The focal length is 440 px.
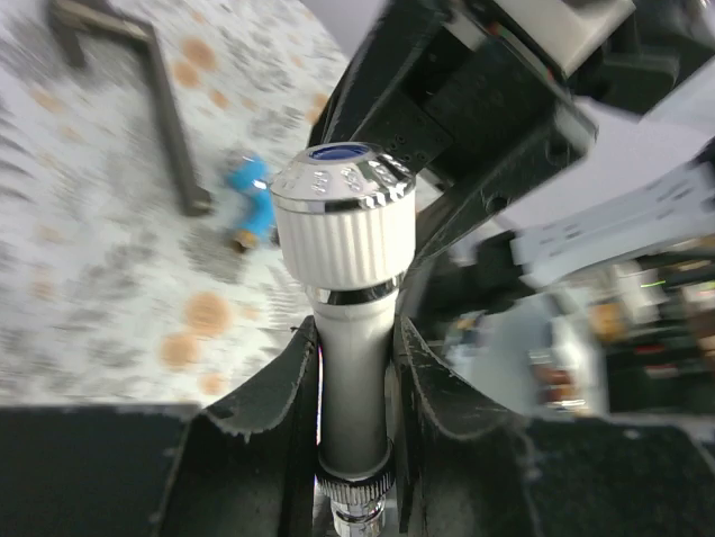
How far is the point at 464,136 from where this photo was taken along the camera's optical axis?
8.13 inches

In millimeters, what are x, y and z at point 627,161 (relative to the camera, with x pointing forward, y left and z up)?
(717, -449, 178)

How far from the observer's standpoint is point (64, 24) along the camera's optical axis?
0.350 m

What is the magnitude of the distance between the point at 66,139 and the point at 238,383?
0.235 metres

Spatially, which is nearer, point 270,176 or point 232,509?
point 232,509

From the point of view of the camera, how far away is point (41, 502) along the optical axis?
30mm

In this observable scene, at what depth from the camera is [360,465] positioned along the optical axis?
0.126 m

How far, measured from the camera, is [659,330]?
3086mm

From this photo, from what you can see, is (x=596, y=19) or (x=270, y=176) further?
(x=270, y=176)

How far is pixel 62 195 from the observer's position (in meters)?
0.325

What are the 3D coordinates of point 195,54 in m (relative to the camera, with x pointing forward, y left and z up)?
(0.467, 0.172, 0.226)

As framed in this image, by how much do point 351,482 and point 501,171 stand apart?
0.137 m

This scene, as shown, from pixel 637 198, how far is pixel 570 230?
0.071 metres

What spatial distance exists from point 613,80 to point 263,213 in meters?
0.313

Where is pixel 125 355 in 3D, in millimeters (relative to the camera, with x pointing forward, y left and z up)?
(319, 168, -62)

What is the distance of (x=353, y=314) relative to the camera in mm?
112

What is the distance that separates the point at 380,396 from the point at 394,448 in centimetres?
2.1

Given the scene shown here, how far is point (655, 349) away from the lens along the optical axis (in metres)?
3.077

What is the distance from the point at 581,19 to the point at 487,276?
399 millimetres

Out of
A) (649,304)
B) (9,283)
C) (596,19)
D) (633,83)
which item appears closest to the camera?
(596,19)

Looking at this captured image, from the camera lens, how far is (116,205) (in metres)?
0.351

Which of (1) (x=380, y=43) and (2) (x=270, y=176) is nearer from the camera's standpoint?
(1) (x=380, y=43)

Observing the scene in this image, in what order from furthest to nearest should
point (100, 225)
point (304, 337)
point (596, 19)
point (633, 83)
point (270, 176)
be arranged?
point (270, 176) > point (100, 225) > point (633, 83) > point (596, 19) > point (304, 337)
